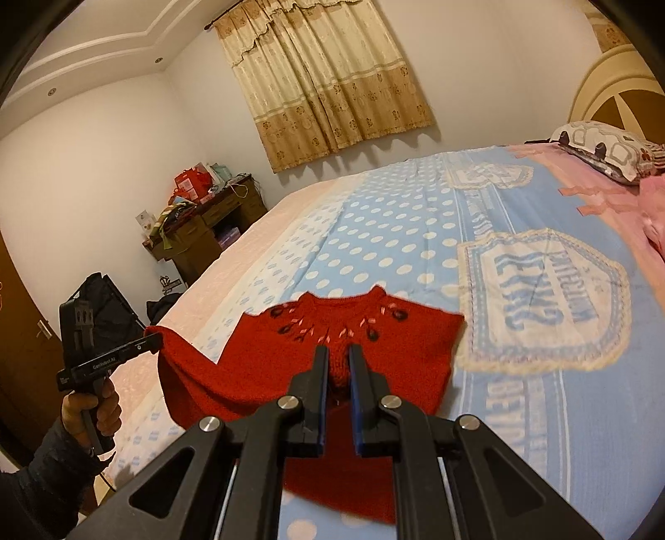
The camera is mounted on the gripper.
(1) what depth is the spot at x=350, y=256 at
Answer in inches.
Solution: I'd estimate 22.4 in.
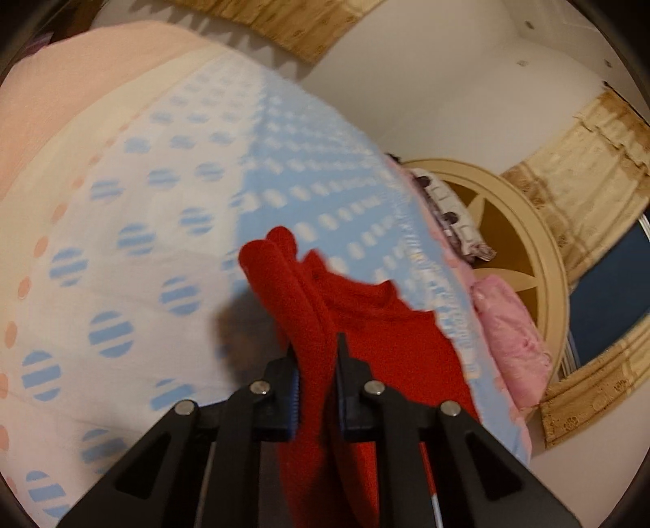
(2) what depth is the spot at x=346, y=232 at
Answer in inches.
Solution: I'd estimate 13.7 in.
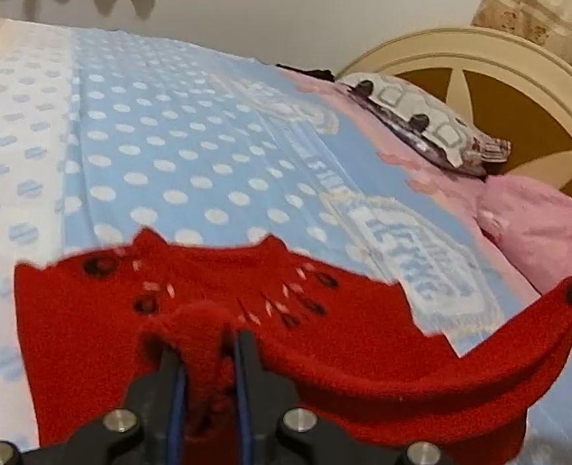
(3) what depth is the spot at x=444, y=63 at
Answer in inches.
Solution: I'd estimate 54.2 in.
